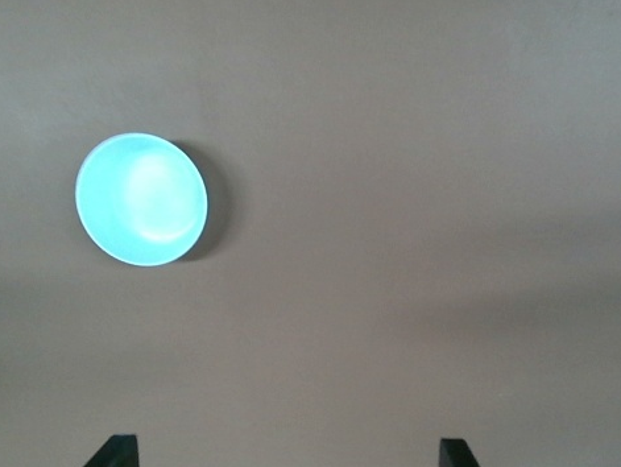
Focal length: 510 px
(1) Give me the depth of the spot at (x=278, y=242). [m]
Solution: 0.511
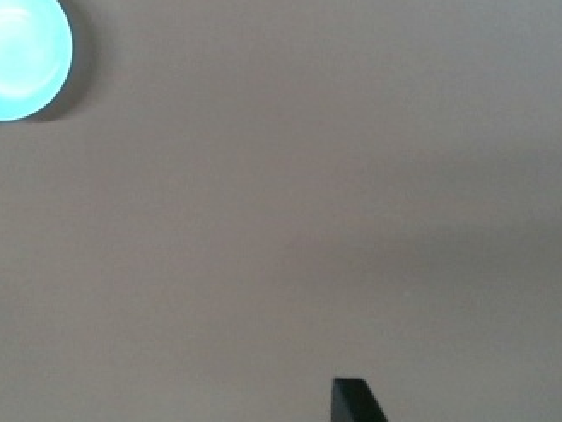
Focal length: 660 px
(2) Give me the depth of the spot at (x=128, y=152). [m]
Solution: 0.560
